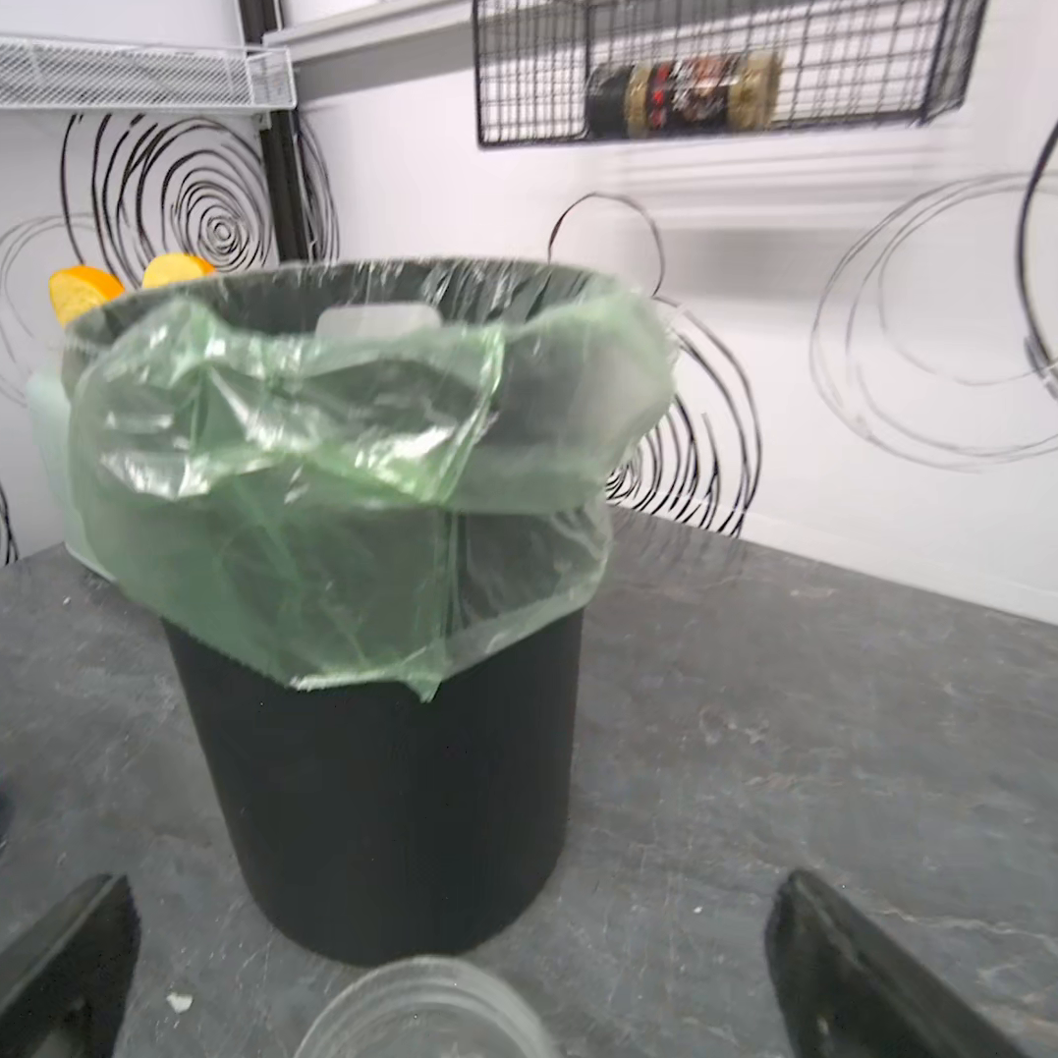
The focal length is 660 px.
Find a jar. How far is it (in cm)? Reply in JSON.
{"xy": [425, 1025], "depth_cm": 26.6}
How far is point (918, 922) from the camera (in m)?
0.290
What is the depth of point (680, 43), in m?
0.499
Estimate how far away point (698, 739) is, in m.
0.390
